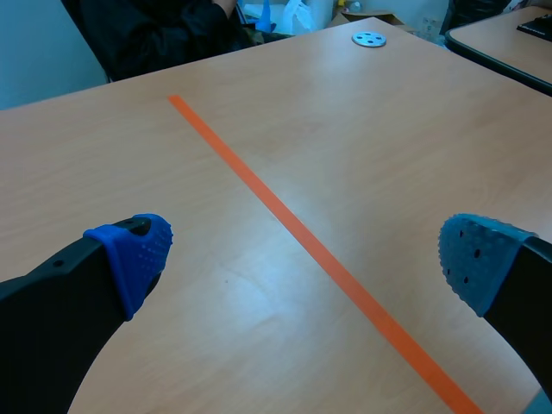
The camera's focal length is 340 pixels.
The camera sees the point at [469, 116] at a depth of 21.1 inches.
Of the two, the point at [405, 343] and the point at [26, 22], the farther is the point at [26, 22].
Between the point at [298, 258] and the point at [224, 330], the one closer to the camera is the point at [224, 330].
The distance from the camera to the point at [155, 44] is 29.9 inches.
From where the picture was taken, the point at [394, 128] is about 19.9 inches away.
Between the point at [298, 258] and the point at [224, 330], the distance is 4.1 inches.
